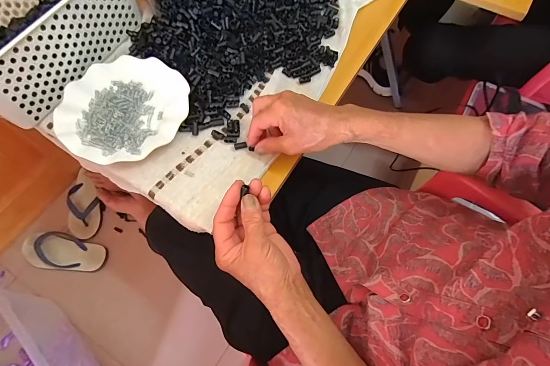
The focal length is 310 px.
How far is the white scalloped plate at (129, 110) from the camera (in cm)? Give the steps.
Edge pixels: (53, 112), (188, 112)
Physical size ≈ 20.0 cm
Size in pixels = 188 - 53 = 135 px
Depth = focal length * physical size / size in pixels = 310 * 20.0 / 135 = 45.9 cm
